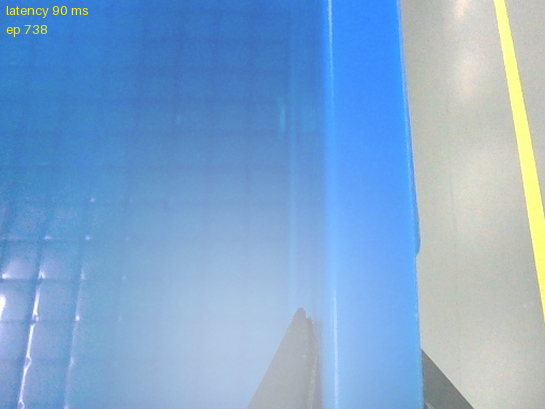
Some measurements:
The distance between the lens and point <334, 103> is 79 millimetres.
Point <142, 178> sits 246 millimetres from the camera.
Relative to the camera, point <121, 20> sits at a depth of 269 millimetres.
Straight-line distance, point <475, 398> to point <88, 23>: 1125 millimetres.
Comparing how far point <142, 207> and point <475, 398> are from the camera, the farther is point <475, 398>.
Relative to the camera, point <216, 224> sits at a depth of 236 millimetres.
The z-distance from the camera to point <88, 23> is 270 millimetres.
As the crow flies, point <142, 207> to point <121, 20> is 117 millimetres.
